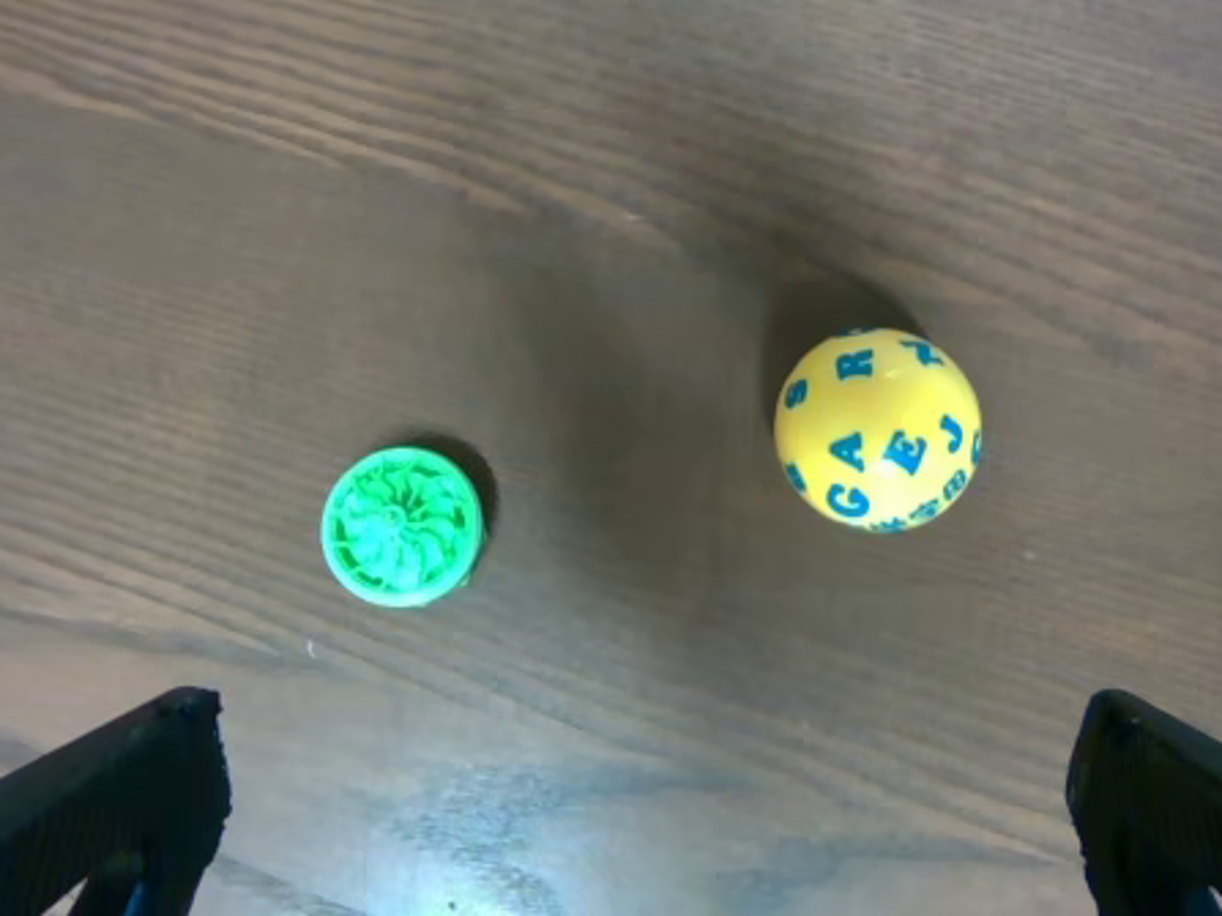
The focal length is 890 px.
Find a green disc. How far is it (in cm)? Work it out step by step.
Location: (403, 523)
Edges: (328, 564), (474, 491)
Apparent size = √((474 − 328)² + (564 − 491)²) = 163 px
Actual size ≈ 5.2 cm
Distance = focal length × actual size / apparent size = 890 × 5.2 / 163 = 28.4 cm
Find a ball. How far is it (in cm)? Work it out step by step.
Location: (876, 430)
Edges: (775, 430), (980, 430)
Apparent size = 980 − 775 = 205 px
Actual size ≈ 6.2 cm
Distance = focal length × actual size / apparent size = 890 × 6.2 / 205 = 26.9 cm
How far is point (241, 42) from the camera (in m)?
0.359
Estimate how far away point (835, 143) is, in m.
0.355
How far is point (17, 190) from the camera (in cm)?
34.0
